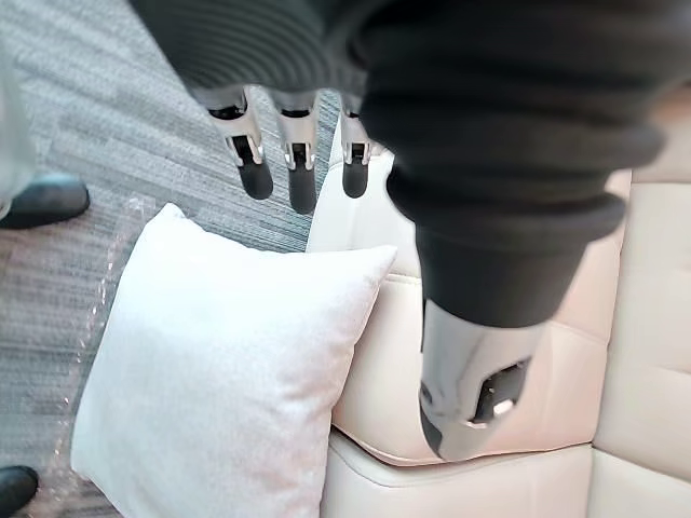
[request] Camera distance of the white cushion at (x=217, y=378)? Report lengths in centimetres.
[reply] 29 cm
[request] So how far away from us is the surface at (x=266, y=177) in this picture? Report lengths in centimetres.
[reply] 17 cm
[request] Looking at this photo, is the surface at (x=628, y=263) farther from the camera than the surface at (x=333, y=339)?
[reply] yes
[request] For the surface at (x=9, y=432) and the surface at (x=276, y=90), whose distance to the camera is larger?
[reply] the surface at (x=9, y=432)
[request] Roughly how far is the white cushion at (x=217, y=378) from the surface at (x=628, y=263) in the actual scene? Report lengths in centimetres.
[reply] 81 cm
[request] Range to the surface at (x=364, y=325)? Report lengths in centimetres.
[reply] 36 cm
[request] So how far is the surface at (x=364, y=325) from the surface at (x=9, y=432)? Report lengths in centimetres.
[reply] 50 cm
